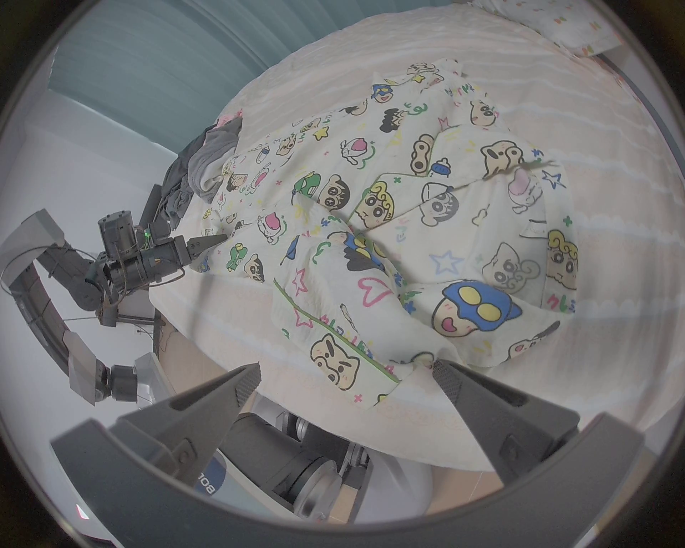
Between pixel column 464, row 404 and pixel column 323, row 317, what's the distance?
(A) 5.3 in (B) 9.4 in
Answer: A
Farther one, pixel column 464, row 404 or pixel column 283, row 369?
(A) pixel column 283, row 369 (B) pixel column 464, row 404
Answer: A
what is distance of pixel column 349, row 222 to the camera
(A) 6.8 in (B) 14.0 in (C) 3.3 in
Answer: A
Depth-wise, pixel column 339, row 246 or pixel column 235, row 382: which comes first?
(A) pixel column 339, row 246 (B) pixel column 235, row 382
Answer: B
Hey, which is nearer the camera, pixel column 323, row 317 or pixel column 247, row 293?
(A) pixel column 323, row 317 (B) pixel column 247, row 293
Answer: A
